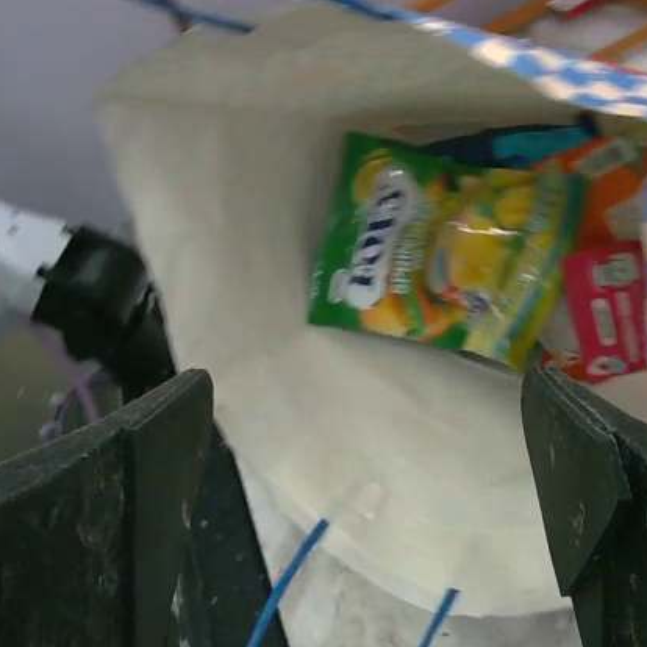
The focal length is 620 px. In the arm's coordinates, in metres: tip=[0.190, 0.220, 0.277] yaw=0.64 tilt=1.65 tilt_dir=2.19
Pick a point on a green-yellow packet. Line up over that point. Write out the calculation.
Green-yellow packet: pixel (447, 260)
Where the gripper would land: (498, 597)
Error right in the picture ≈ -0.006 m
Error up in the picture ≈ 0.215 m
Picture right, in the arm's axes = (cos(yaw), sin(yaw)) = (cos(0.64), sin(0.64)) = (0.802, 0.597)
Picture up, in the arm's axes = (-sin(yaw), cos(yaw)) = (-0.597, 0.802)
Move = error right × picture right + error up × picture up = -0.006 × (0.802, 0.597) + 0.215 × (-0.597, 0.802) = (-0.133, 0.169) m
New position = tip + move = (0.190, 0.220) + (-0.133, 0.169) = (0.057, 0.389) m
Length of the move = √((-0.133)² + 0.169²) = 0.215 m
Lined up before moving (within 0.02 m)? 0.215 ≥ 0.02, so no
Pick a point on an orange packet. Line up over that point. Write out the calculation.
Orange packet: pixel (618, 182)
Where the gripper would land: (498, 597)
Error right in the picture ≈ 0.111 m
Error up in the picture ≈ 0.236 m
Picture right, in the arm's axes = (cos(yaw), sin(yaw)) = (cos(0.64), sin(0.64)) = (0.802, 0.597)
Picture up, in the arm's axes = (-sin(yaw), cos(yaw)) = (-0.597, 0.802)
Move = error right × picture right + error up × picture up = 0.111 × (0.802, 0.597) + 0.236 × (-0.597, 0.802) = (-0.052, 0.256) m
New position = tip + move = (0.190, 0.220) + (-0.052, 0.256) = (0.138, 0.476) m
Length of the move = √((-0.052)² + 0.256²) = 0.261 m
Lined up before moving (within 0.02 m)? 0.261 ≥ 0.02, so no
